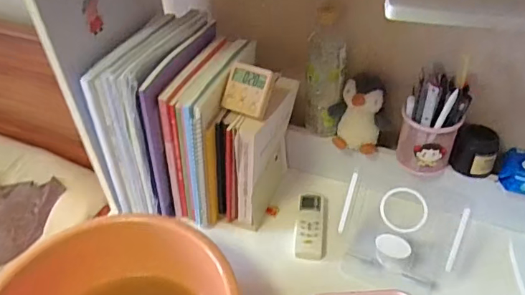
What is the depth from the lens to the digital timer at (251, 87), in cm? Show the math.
Edge pixels: (256, 65), (241, 114)
Real size across the view ~ 7.1 cm
Size in pixels = sqrt((256 - 241)**2 + (114 - 65)**2) = 51 px
Focal length ~ 470 px
Depth = focal length * real size / size in pixels = 470 * 7.1 / 51 = 65.4 cm
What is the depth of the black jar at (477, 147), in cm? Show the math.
Edge pixels: (484, 125), (466, 176)
Real size across the view ~ 8.2 cm
Size in pixels = sqrt((484 - 466)**2 + (176 - 125)**2) = 54 px
Depth = focal length * real size / size in pixels = 470 * 8.2 / 54 = 71.4 cm
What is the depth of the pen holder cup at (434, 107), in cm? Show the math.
Edge pixels: (463, 55), (418, 173)
Real size across the view ~ 19.1 cm
Size in pixels = sqrt((463 - 418)**2 + (173 - 55)**2) = 126 px
Depth = focal length * real size / size in pixels = 470 * 19.1 / 126 = 71.2 cm
